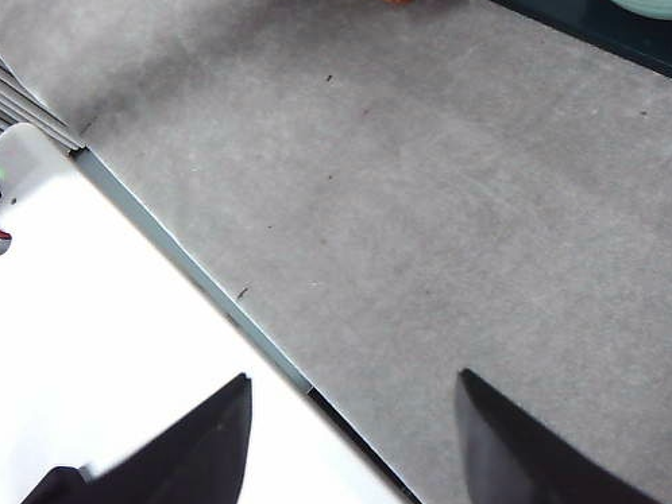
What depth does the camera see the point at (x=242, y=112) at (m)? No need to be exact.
0.43 m

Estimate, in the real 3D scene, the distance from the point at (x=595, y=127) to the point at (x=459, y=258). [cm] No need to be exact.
10 cm

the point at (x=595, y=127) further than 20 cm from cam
yes

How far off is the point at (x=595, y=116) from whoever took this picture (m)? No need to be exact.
0.33 m

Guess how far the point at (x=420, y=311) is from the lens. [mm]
328 mm

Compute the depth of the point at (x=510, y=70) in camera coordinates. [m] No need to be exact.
0.36 m

